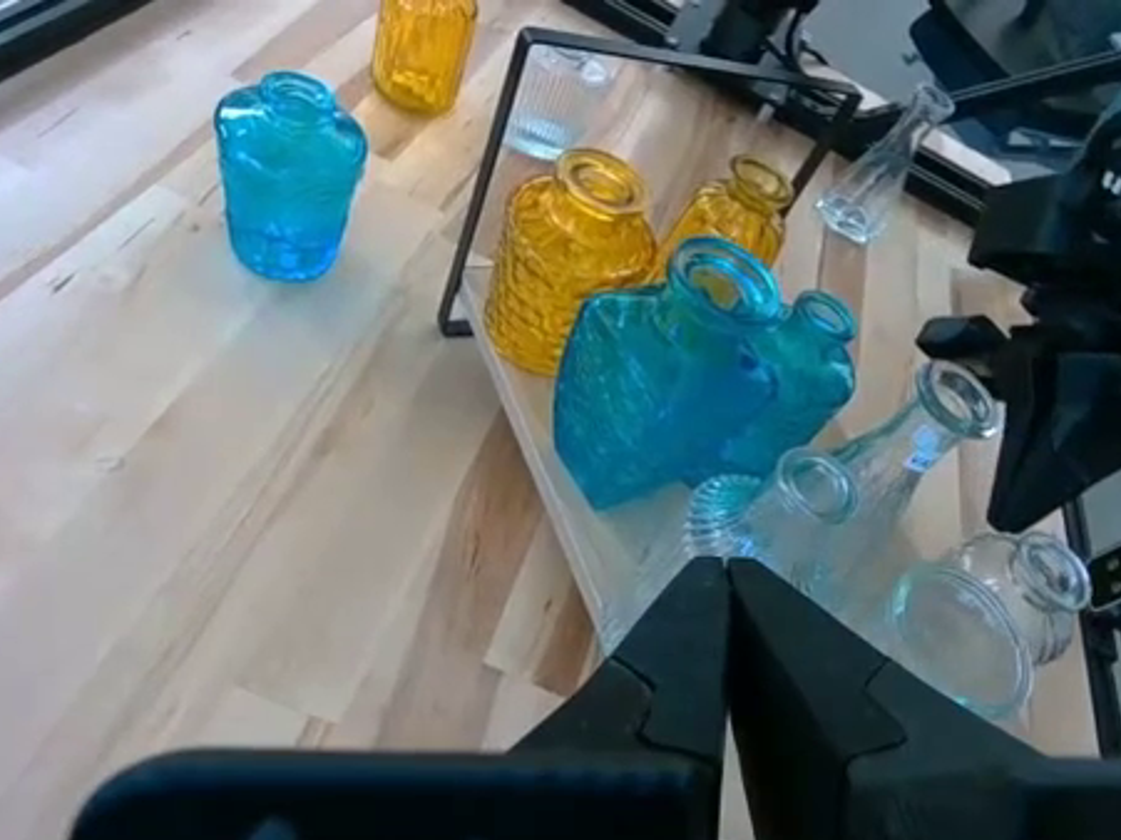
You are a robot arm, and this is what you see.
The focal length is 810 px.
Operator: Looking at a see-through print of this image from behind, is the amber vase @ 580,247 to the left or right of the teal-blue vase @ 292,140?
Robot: Left
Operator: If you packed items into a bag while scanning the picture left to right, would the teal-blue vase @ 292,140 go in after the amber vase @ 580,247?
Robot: No
